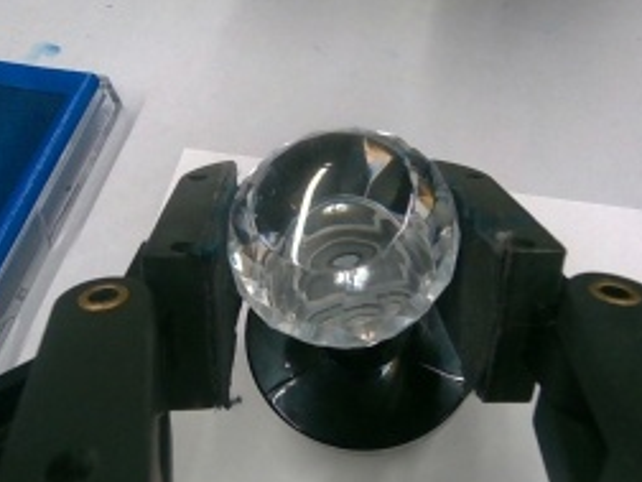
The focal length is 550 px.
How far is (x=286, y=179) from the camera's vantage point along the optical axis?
8.0 centimetres

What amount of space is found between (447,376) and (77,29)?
190mm

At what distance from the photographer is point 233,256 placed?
0.275ft

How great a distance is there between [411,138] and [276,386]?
96 mm

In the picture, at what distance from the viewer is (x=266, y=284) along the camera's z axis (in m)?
0.08

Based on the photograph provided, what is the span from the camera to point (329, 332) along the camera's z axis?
0.266 ft

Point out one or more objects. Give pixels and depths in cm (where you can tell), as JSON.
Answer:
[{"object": "white paper sheet", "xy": [605, 228], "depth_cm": 15.4}, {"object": "clear faceted knob", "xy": [345, 235]}]

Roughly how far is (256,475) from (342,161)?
0.290ft

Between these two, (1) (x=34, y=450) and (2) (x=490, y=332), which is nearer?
(1) (x=34, y=450)

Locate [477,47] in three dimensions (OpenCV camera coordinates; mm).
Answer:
(52, -65, 186)

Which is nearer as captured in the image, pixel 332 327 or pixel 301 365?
pixel 332 327

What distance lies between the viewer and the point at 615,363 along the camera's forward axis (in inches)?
2.42

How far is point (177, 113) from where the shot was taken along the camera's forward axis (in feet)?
0.61

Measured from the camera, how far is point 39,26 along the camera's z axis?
0.21 m

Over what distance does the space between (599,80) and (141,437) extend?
176 millimetres

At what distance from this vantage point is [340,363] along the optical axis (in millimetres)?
103

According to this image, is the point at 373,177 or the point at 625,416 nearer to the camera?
the point at 625,416

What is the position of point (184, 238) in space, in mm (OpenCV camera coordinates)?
(-20, 0, 79)
